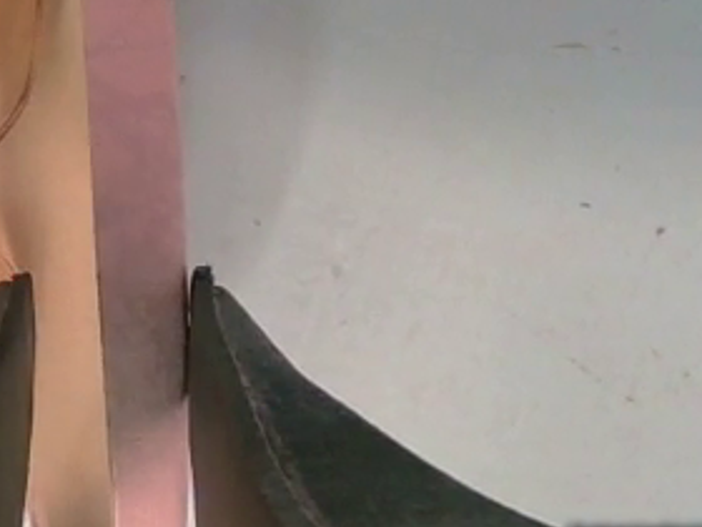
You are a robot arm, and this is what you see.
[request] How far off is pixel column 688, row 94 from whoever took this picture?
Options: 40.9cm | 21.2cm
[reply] 21.2cm
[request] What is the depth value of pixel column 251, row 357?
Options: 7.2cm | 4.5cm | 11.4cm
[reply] 11.4cm
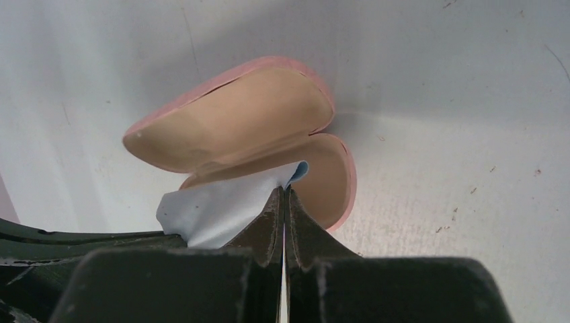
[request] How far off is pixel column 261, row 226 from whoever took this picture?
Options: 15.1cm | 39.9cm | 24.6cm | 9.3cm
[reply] 9.3cm
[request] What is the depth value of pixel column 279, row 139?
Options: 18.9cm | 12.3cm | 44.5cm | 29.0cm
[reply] 18.9cm
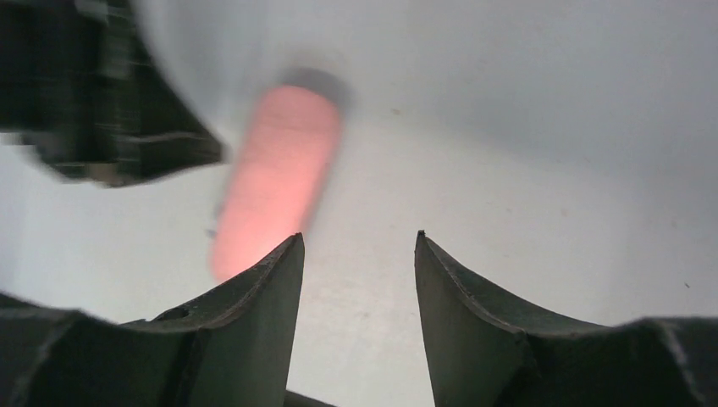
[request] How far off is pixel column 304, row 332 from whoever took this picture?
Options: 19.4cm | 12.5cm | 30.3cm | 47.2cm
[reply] 30.3cm
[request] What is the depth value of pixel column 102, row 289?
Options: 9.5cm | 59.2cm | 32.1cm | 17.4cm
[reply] 32.1cm
